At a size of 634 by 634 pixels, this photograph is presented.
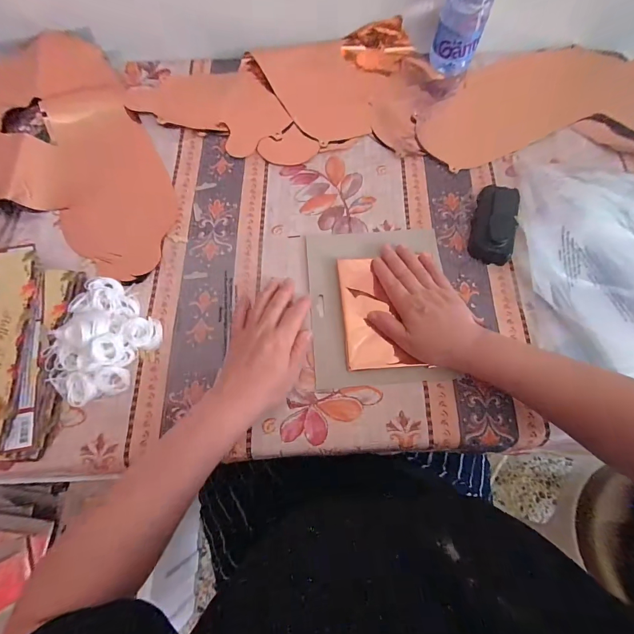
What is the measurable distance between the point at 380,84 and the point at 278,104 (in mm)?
161

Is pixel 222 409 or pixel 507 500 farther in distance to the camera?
pixel 507 500

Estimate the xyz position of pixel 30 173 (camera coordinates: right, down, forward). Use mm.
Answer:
(-354, -176, 429)

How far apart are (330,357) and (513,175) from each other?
1.167 ft

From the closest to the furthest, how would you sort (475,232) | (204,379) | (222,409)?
(222,409) < (204,379) < (475,232)

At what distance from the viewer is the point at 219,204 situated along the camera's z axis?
44.3 cm

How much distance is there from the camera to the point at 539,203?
0.422 metres

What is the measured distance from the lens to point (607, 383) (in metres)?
0.257

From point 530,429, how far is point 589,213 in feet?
0.924

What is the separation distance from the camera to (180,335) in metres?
0.380

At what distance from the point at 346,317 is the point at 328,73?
392mm

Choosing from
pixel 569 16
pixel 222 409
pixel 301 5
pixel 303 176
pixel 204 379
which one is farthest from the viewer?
pixel 301 5

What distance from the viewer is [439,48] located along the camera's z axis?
1.622ft

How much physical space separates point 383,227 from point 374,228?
0.038 ft

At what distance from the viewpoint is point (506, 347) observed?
0.311m

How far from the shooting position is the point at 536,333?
36.3 cm

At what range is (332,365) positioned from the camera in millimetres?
363

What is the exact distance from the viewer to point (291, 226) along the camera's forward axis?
429 millimetres

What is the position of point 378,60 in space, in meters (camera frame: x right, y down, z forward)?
(0.100, -0.412, 0.542)

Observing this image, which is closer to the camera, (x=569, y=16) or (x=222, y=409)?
(x=222, y=409)

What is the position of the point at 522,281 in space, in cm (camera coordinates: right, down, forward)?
(24.9, -4.2, 38.8)

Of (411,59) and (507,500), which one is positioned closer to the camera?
(411,59)

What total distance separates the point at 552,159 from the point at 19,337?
68.3 centimetres
